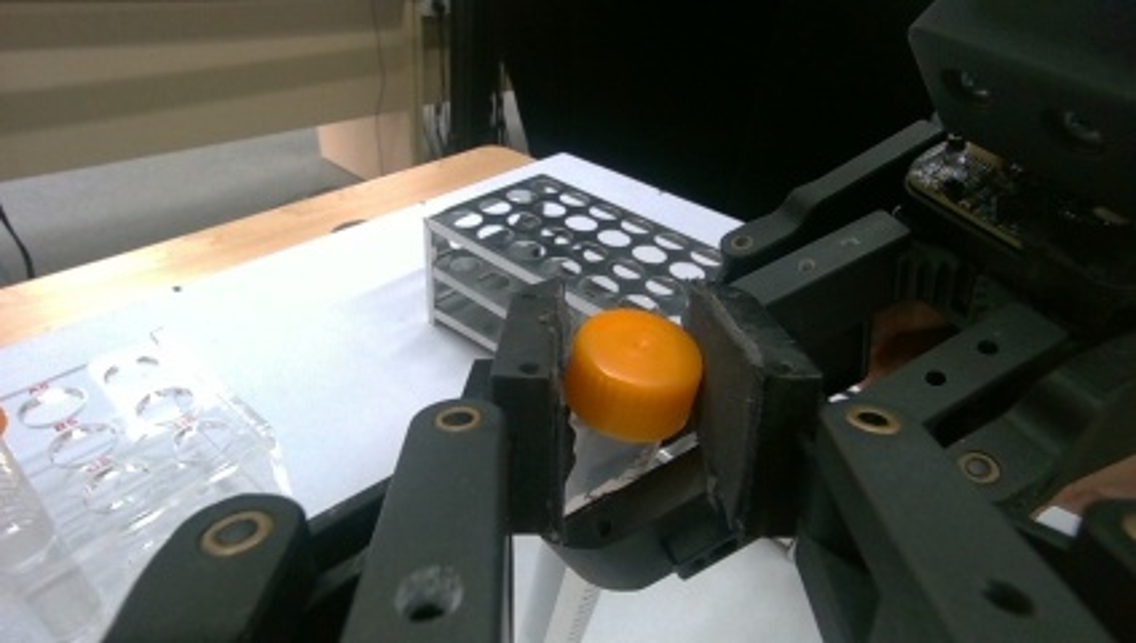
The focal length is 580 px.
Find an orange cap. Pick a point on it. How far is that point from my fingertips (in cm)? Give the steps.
Where the fingertips would meet: at (620, 354), depth ≈ 11.2 cm
Orange cap: at (633, 376), depth ≈ 8.9 cm
Ahead = object depth - fingertip depth = 8.9 - 11.2 = -2.3 cm
Right of the fingertips ≈ 0.0 cm
Down from the fingertips ≈ 0.2 cm
Distance = sqrt(ahead^2 + right^2 + down^2) = sqrt((-2.3)^2 + 0.0^2 + 0.2^2) = 2.3 cm
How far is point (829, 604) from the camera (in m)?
0.067
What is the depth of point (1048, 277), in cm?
9.8
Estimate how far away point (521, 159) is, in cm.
65.6
